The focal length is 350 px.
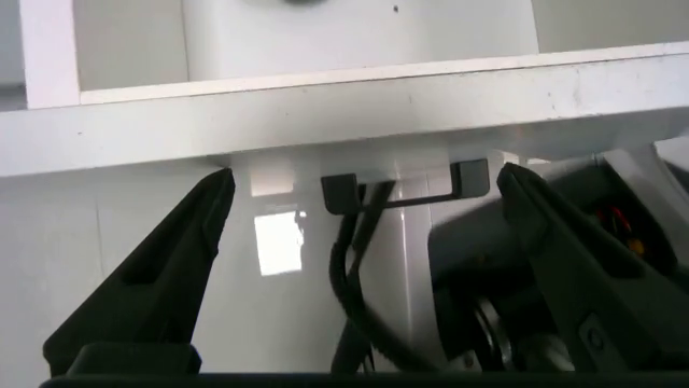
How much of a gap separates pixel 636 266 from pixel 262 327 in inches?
24.86

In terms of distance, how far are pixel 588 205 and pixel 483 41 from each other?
29.2cm

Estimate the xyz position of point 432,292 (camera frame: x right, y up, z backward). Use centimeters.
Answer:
(11.4, -11.9, -45.2)

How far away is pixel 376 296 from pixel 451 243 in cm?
11.8

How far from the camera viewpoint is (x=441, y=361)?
1.500ft

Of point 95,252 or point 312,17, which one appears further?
point 95,252

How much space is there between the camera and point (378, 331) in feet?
1.446

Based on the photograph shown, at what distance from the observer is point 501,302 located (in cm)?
47.2

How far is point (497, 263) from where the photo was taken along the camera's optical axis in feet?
1.500

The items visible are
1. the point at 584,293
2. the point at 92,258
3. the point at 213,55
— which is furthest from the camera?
the point at 92,258

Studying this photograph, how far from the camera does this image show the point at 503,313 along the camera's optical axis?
1.550ft

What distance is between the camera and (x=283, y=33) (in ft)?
0.957

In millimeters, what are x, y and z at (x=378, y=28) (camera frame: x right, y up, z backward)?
(30, 145, -298)

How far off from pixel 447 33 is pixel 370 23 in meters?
0.066

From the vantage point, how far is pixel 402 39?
11.79 inches

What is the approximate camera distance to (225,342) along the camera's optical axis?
0.639 metres

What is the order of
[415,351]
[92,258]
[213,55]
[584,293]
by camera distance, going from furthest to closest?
[92,258] > [415,351] > [213,55] > [584,293]

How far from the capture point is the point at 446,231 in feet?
1.461

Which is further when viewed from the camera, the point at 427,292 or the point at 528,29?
the point at 427,292

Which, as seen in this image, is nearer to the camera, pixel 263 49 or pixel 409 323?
pixel 263 49

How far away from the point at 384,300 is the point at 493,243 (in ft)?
0.516

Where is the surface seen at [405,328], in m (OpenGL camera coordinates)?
(0.079, -0.163, -0.449)

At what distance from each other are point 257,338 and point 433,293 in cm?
35.2
